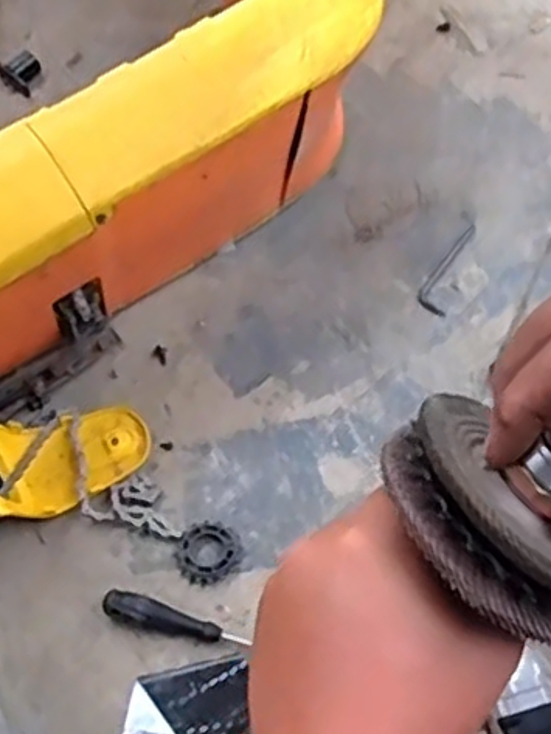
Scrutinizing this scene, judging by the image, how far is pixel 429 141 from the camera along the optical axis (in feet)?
3.69

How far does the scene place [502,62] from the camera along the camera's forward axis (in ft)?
3.80

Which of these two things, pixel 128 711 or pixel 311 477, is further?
pixel 311 477

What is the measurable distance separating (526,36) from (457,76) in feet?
0.35

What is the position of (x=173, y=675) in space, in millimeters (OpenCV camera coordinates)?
(-95, 286, 802)

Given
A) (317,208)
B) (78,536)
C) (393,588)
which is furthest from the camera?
(317,208)

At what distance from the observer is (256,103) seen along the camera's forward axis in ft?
2.64

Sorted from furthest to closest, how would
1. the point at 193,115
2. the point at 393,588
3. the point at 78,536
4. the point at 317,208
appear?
the point at 317,208
the point at 78,536
the point at 193,115
the point at 393,588

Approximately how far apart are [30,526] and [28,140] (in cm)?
36.5

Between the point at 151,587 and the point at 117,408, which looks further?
the point at 117,408

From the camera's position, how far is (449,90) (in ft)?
3.79

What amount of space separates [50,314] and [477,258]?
47.9cm

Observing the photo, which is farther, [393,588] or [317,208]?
[317,208]

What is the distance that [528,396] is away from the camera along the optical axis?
0.27m

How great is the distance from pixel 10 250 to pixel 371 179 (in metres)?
0.51

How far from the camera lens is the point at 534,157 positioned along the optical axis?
3.516 feet

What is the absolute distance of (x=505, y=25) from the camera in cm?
117.9

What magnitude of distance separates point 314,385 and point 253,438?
88 millimetres

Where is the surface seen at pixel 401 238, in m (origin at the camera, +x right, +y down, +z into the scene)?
(0.150, -0.150, 1.063)

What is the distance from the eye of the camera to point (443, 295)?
3.324 feet

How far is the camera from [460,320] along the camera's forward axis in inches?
39.24

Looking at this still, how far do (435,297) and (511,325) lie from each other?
0.09 metres

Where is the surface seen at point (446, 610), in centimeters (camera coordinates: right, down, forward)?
(5.6, 8.1, 28.2)
